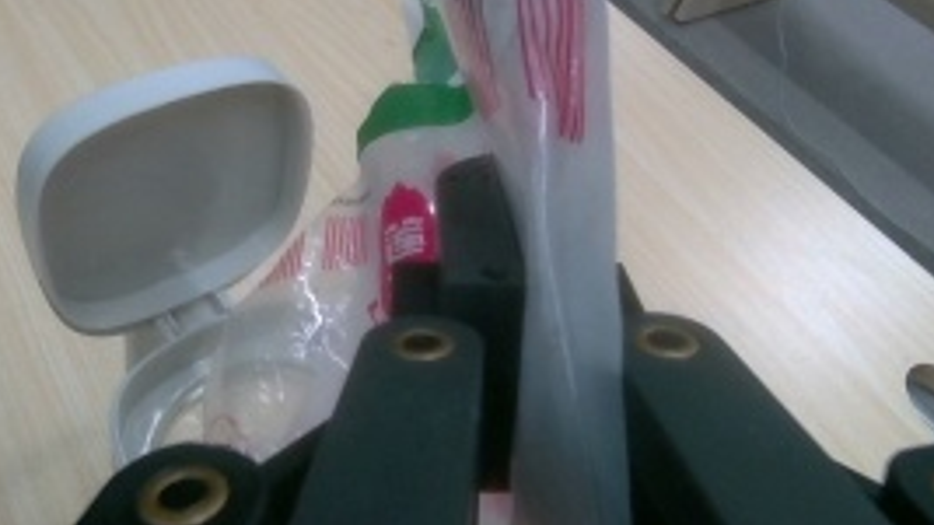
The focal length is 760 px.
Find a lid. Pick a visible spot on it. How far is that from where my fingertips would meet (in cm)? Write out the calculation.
Where the fingertips would meet: at (485, 208), depth ≈ 11.2 cm
Lid: at (162, 180), depth ≈ 18.5 cm
Ahead = object depth - fingertip depth = 18.5 - 11.2 = 7.3 cm
Right of the fingertips ≈ -7.3 cm
Down from the fingertips ≈ -0.2 cm
Straight-line distance = √(ahead² + right² + down²) = √(7.3² + (-7.3)² + (-0.2)²) = 10.3 cm
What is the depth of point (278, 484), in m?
0.060
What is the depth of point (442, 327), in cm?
7.4
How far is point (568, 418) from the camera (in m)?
0.071
